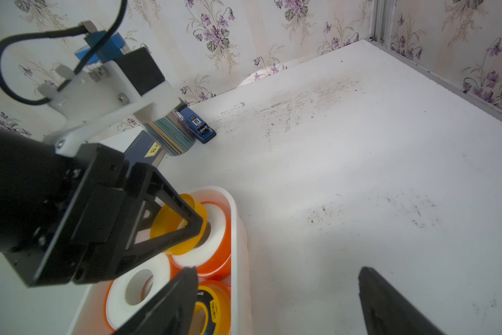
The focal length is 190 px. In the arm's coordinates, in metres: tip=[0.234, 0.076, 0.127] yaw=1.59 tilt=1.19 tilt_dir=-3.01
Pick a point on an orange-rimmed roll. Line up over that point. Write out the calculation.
Orange-rimmed roll: pixel (208, 258)
Where the gripper would land: (309, 312)
Offset right in the image ≈ -0.089 m
Offset up in the image ≈ 0.039 m
Image right, in the arm's axes = (cos(yaw), sin(yaw)) = (cos(1.59), sin(1.59)) = (-0.019, 1.000)
Image up, in the arm's axes = (-sin(yaw), cos(yaw)) = (-1.000, -0.019)
Move = offset right × image right + offset up × image up = -0.089 × (-0.019, 1.000) + 0.039 × (-1.000, -0.019) = (-0.037, -0.090) m
New position = tip + move = (0.234, 0.076) + (-0.037, -0.090) = (0.197, -0.014) m
Distance to move = √((-0.037)² + (-0.090)²) = 0.097 m
Lined up to begin with (within 0.02 m)? 0.097 ≥ 0.02, so no
